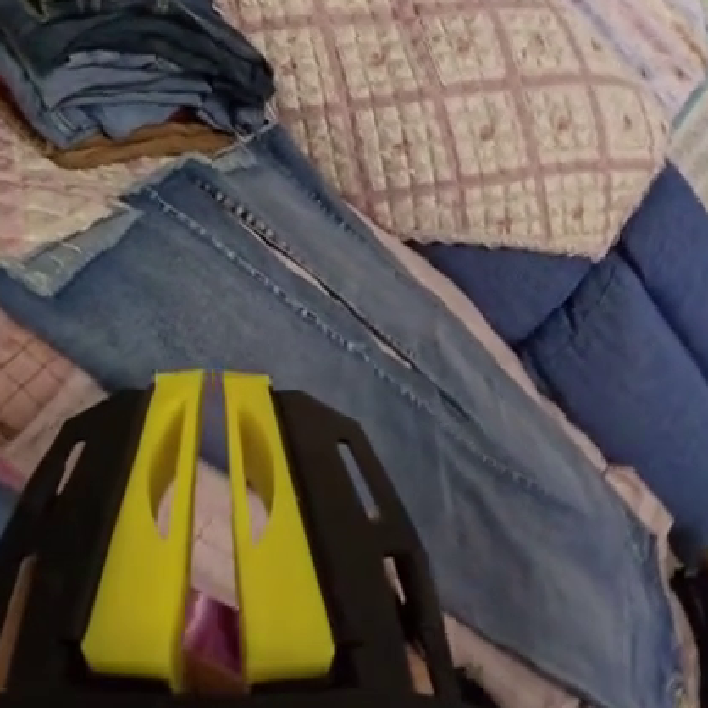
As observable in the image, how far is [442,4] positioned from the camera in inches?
37.97

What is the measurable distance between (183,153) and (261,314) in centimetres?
39.6

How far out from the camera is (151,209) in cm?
52.5

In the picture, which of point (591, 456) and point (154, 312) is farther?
point (591, 456)

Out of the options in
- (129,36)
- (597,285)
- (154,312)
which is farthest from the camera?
(597,285)

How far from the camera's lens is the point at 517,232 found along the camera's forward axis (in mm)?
1103

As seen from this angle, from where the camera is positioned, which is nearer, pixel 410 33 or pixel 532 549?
pixel 532 549

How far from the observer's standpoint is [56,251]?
37.5 centimetres

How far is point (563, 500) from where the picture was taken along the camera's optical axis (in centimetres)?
82.1

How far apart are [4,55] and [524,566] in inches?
37.64

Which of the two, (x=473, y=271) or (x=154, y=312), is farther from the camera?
(x=473, y=271)

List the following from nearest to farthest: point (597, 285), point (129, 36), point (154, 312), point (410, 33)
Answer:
point (154, 312), point (129, 36), point (410, 33), point (597, 285)

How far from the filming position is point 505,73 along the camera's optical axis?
1007 millimetres

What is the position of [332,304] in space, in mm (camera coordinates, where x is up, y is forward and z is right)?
(70, 678, -29)

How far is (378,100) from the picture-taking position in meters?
0.984

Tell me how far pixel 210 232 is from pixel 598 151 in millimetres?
1009

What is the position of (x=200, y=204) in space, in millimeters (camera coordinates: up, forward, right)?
(208, 612, -202)

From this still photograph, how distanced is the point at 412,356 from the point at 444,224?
1.480ft

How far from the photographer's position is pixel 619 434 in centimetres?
130.1

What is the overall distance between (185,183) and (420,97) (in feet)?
2.075

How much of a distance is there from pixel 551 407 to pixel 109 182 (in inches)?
46.35

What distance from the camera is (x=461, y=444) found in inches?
27.03

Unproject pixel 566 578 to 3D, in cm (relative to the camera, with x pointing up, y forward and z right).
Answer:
(-33.4, 67.7, 34.8)
